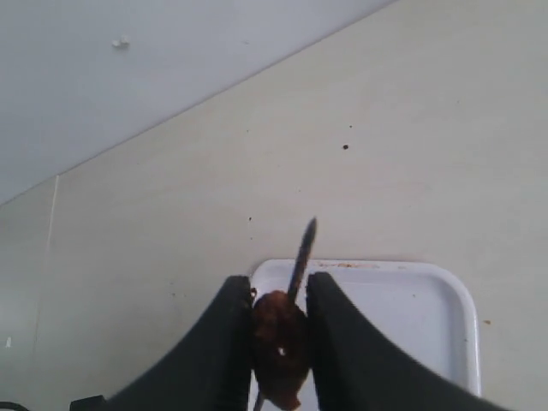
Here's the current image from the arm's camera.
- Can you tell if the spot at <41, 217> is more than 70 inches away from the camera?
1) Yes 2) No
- 2
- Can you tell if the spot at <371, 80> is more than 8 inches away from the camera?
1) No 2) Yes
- 2
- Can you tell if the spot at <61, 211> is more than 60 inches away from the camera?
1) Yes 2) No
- 2
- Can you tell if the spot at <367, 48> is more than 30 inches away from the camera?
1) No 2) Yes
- 1
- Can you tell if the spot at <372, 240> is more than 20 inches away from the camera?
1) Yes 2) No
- 2
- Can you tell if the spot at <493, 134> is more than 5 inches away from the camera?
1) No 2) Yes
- 2
